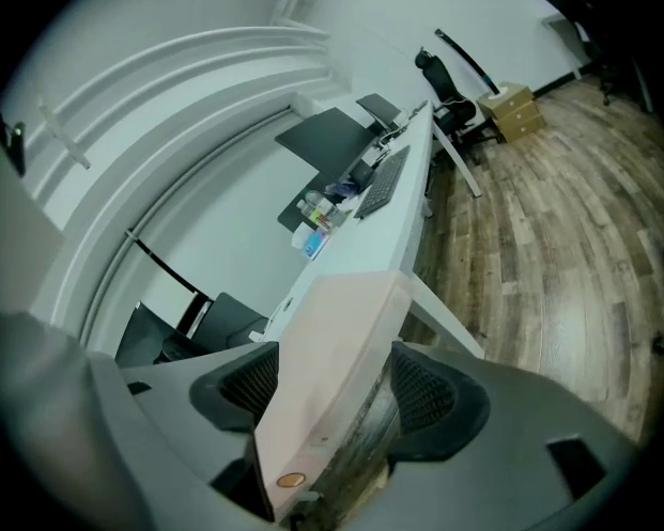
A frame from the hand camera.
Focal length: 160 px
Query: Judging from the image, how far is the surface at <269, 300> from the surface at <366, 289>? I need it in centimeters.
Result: 86.2 cm
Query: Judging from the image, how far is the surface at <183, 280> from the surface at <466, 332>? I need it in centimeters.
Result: 129.6 cm
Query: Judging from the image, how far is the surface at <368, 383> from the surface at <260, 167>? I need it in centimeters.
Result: 134.5 cm
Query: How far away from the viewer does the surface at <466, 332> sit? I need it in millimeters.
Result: 389 mm
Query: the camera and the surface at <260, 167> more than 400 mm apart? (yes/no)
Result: Yes
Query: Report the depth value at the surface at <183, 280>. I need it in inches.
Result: 28.3 in
